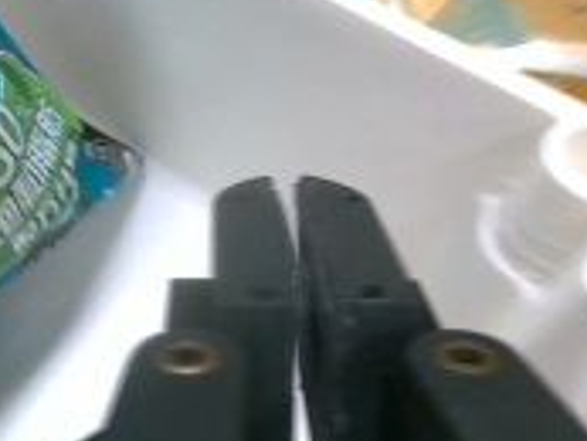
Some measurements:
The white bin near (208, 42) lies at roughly 16.4 cm from the camera.
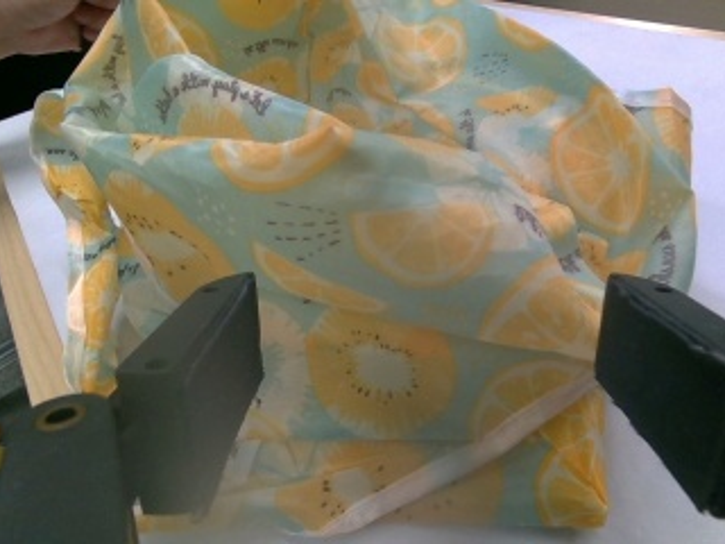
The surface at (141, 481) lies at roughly 7.0 cm from the camera.
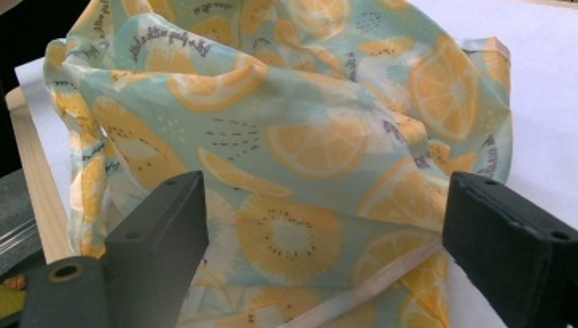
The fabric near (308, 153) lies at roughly 11.8 cm from the camera.
